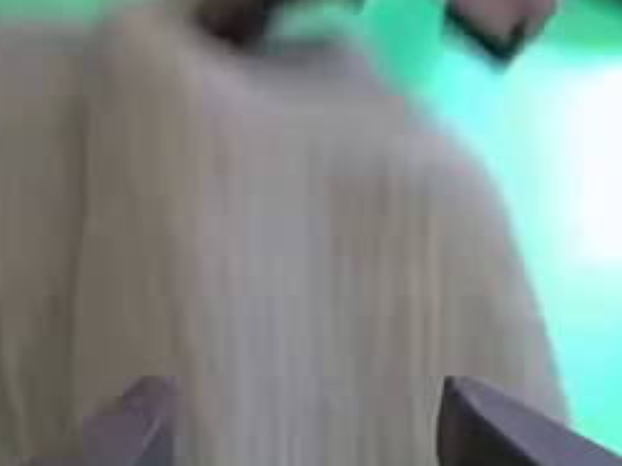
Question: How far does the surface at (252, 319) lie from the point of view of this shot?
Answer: 0.196 metres

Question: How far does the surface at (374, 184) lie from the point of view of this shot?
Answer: 0.224 metres

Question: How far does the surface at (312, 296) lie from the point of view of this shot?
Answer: 0.206 metres

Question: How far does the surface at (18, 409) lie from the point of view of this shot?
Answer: 0.215 metres

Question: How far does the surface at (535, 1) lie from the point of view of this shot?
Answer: 0.260 metres

